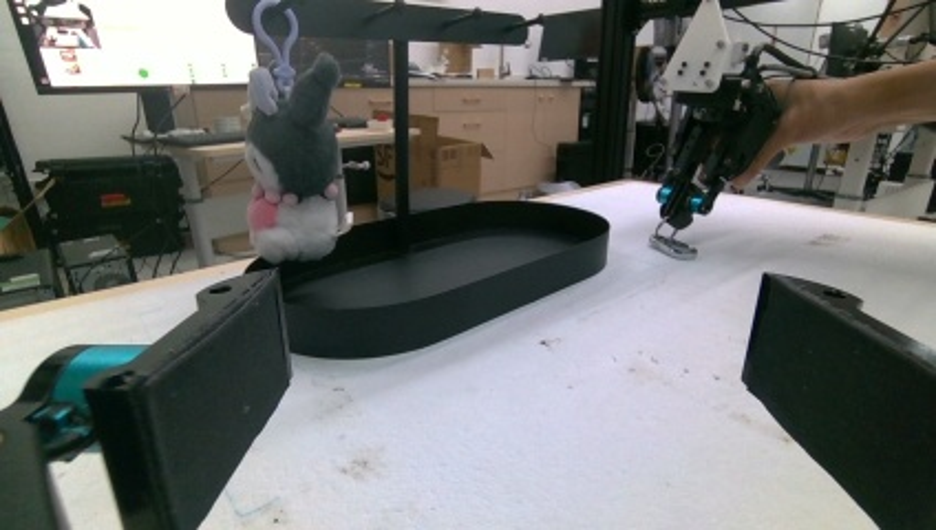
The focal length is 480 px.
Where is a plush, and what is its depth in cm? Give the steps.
Position in the image: (296, 221)
Opposite edges: (290, 91), (300, 258)
Size in pixels = √((300 − 290)² + (258 − 91)²) = 167 px
Physical size ≈ 10.3 cm
Depth = focal length × physical size / size in pixels = 480 × 10.3 / 167 = 29.6 cm
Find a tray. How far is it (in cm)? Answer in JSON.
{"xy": [431, 270], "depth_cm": 38.4}
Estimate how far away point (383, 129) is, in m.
1.84
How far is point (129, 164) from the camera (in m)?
2.27
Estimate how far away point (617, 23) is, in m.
1.40
